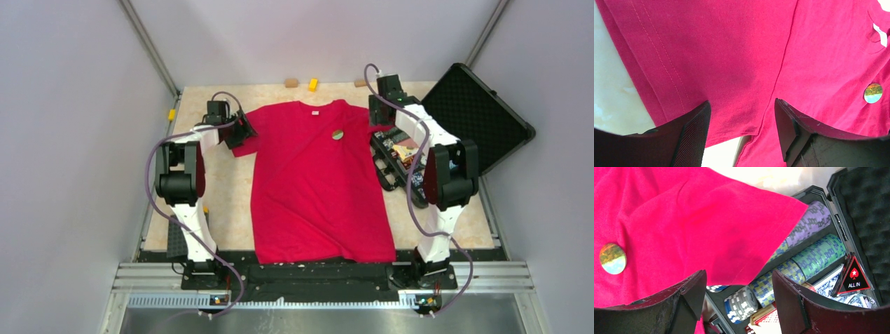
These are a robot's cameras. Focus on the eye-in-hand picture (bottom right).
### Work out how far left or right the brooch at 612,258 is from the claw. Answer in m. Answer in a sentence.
In the left-right direction, the brooch at 612,258 is displaced from the claw by 0.175 metres left.

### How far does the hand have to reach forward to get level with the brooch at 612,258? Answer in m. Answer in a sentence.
To be level with the brooch at 612,258, the gripper must still advance 0.046 metres.

